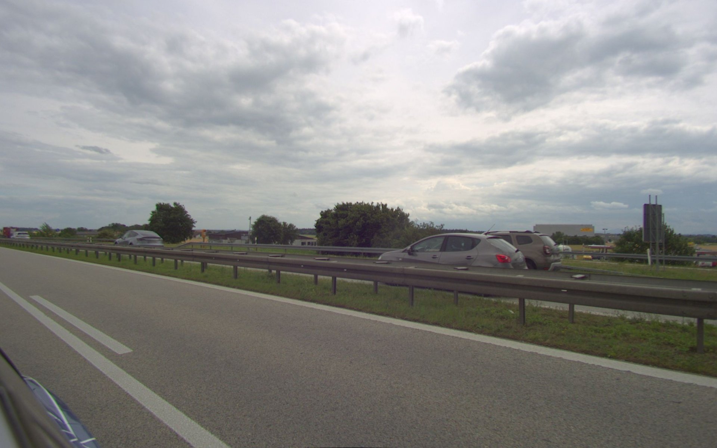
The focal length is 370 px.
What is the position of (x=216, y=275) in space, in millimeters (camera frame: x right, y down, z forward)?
(-4212, 1585, 11455)

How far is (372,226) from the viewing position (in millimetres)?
36352

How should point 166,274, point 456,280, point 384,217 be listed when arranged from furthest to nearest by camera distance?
point 384,217, point 166,274, point 456,280

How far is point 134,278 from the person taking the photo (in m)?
11.3

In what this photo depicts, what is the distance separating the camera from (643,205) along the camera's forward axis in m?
19.9

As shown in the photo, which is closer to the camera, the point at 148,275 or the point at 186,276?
the point at 186,276

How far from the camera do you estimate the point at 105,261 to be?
1854cm

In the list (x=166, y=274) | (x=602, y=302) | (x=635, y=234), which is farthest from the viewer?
(x=635, y=234)

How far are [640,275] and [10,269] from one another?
2030 cm

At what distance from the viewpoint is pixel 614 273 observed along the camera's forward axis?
22.1 feet

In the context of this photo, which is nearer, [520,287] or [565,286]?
[565,286]

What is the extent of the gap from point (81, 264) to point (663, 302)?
65.0 ft

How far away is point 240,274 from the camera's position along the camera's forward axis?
12266 mm

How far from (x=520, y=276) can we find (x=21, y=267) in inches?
749

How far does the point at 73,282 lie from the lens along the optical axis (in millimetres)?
10735

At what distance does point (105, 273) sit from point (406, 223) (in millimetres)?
29109

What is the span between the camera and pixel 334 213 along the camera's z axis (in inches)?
1585

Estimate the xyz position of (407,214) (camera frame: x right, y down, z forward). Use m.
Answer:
(5.75, -0.90, 39.37)

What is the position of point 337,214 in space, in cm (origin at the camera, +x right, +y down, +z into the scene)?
(-157, -85, 3881)

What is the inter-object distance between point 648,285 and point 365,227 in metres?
32.4

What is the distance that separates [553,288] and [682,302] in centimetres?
131

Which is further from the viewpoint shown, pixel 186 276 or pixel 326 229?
pixel 326 229

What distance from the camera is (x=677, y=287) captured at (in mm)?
5012
